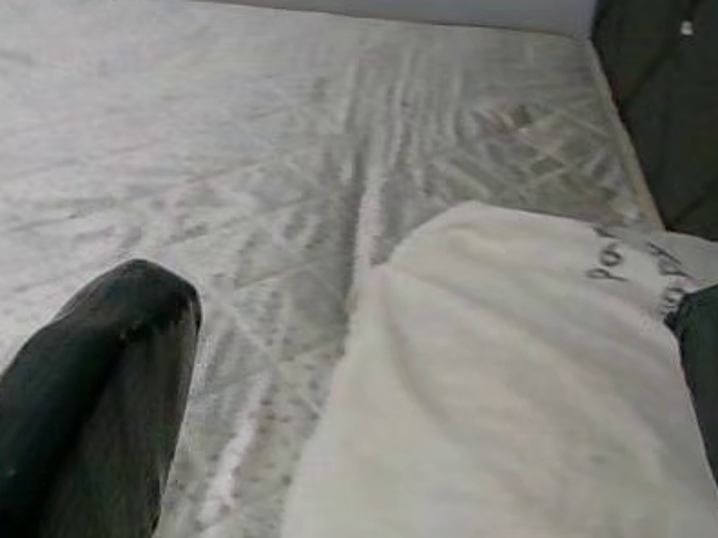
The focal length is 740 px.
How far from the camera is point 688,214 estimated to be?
2.391ft

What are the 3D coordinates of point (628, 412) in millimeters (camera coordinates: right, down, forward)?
(136, 72, 370)

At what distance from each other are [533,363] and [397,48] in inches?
32.30

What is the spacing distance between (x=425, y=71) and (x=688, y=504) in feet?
2.750

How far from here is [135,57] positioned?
1058 millimetres

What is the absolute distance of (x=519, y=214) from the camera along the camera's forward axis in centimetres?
52.7

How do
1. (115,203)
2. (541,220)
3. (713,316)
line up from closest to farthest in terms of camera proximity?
(713,316) → (541,220) → (115,203)

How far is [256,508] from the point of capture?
0.508m

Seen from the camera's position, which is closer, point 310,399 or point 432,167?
point 310,399

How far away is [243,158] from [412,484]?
0.585m

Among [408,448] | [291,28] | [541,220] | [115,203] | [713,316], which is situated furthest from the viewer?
[291,28]

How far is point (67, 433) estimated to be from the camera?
0.063 metres

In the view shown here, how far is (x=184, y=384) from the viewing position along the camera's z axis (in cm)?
9.8

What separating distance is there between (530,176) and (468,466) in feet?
1.863

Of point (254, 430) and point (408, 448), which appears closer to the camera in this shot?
point (408, 448)

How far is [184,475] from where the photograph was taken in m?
0.524

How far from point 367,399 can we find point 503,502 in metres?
0.109

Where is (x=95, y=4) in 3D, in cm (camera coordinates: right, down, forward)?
(-42.5, -42.7, 120.9)

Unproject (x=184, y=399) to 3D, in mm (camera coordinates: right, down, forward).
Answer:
(-23, 17, 100)

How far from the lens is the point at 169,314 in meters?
0.087

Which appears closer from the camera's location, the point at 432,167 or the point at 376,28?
the point at 432,167

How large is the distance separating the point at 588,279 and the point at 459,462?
0.563ft

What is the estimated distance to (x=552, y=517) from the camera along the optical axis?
32.0 centimetres
